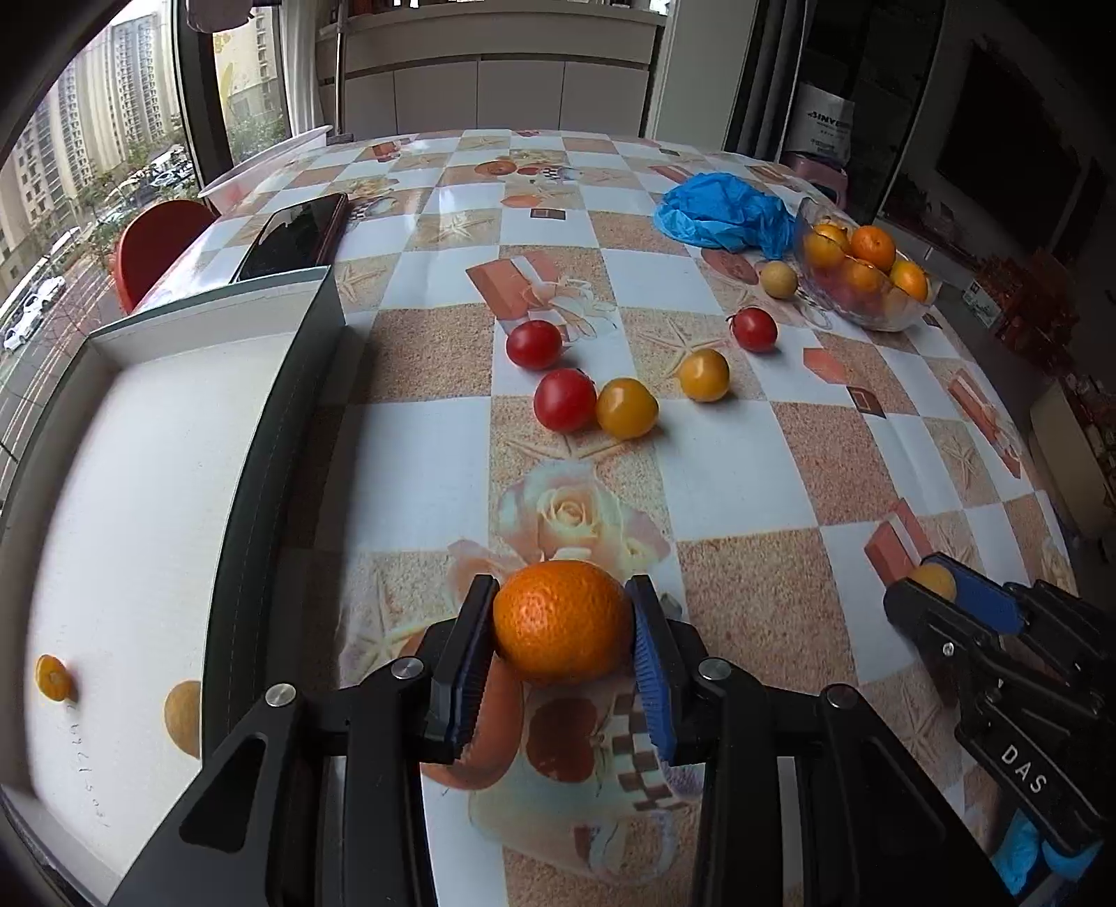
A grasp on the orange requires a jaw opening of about 33 millimetres.
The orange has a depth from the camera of 90 millimetres.
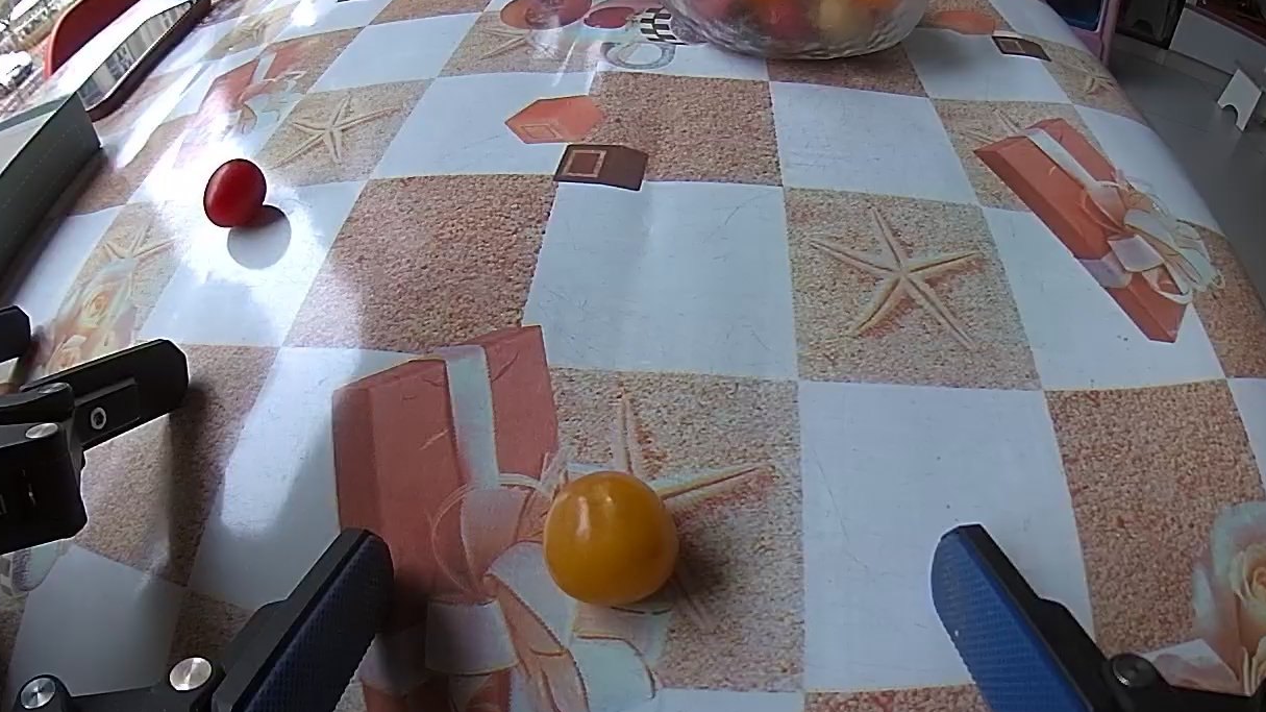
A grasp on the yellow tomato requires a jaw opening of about 23 millimetres.
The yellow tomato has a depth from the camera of 98 millimetres.
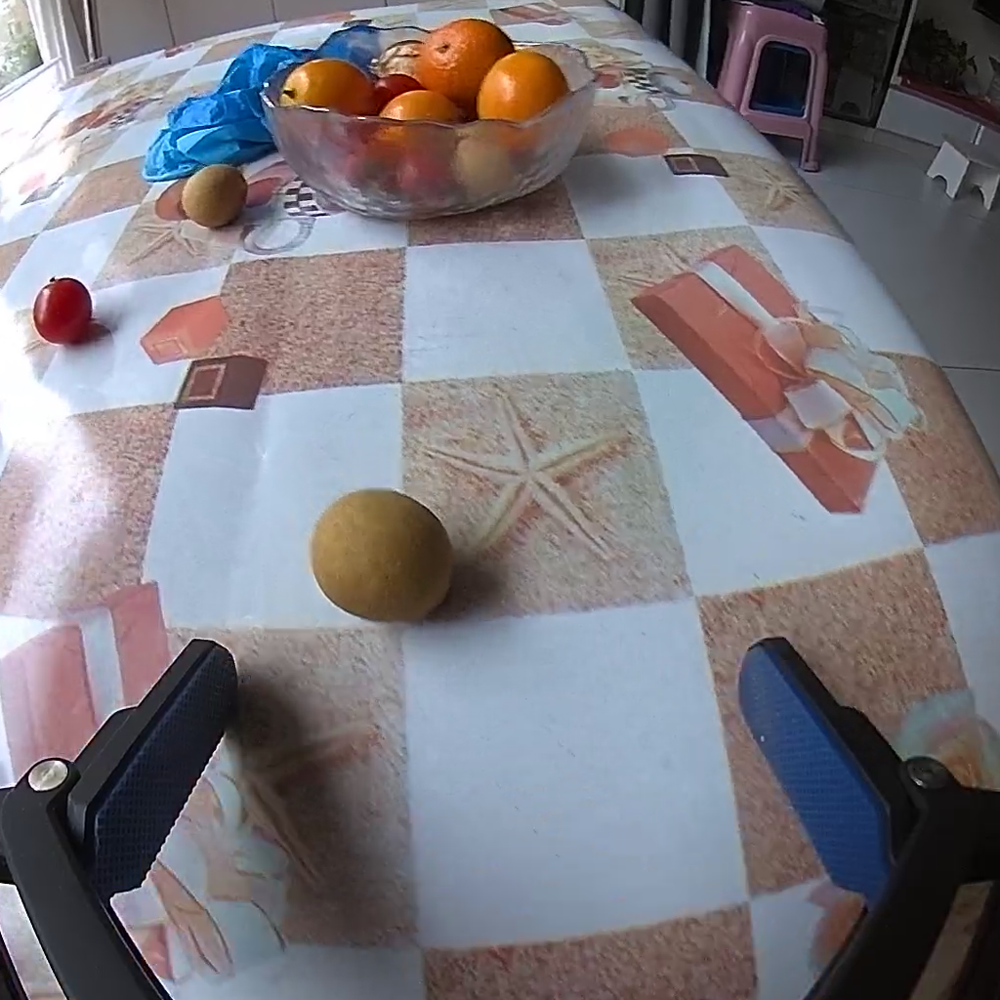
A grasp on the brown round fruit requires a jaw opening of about 27 millimetres.
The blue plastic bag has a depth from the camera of 226 millimetres.
